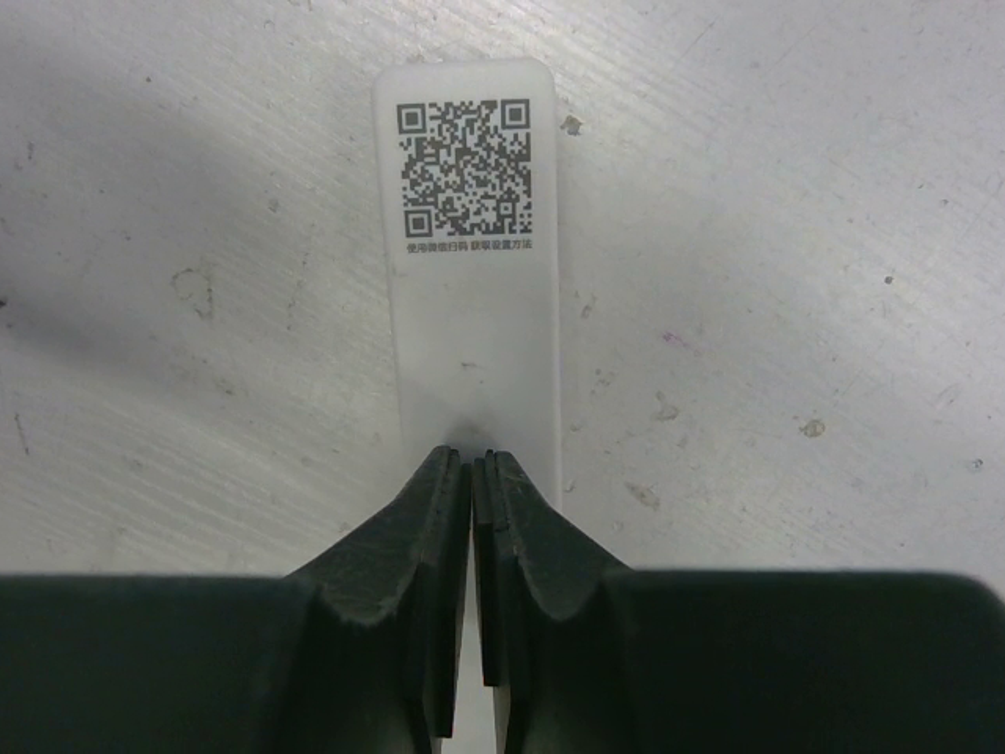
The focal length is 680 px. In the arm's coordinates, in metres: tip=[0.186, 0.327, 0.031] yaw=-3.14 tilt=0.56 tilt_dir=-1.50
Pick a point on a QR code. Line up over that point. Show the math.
QR code: at (462, 137)
Where the gripper would land: (470, 456)
Offset right in the image ≈ -0.001 m
Offset up in the image ≈ 0.067 m
Image right, in the arm's axes = (cos(yaw), sin(yaw)) = (cos(-3.14), sin(-3.14)) = (-1.000, -0.002)
Image up, in the arm's axes = (-sin(yaw), cos(yaw)) = (0.002, -1.000)
Move = offset right * image right + offset up * image up = -0.001 * (-1.000, -0.002) + 0.067 * (0.002, -1.000) = (0.001, -0.067) m
Target = tip + move = (0.186, 0.327) + (0.001, -0.067) = (0.187, 0.260) m
Distance to move = sqrt(0.001^2 + (-0.067)^2) = 0.067 m
Lined up before the move (within 0.02 m)? 0.067 >= 0.02, so no
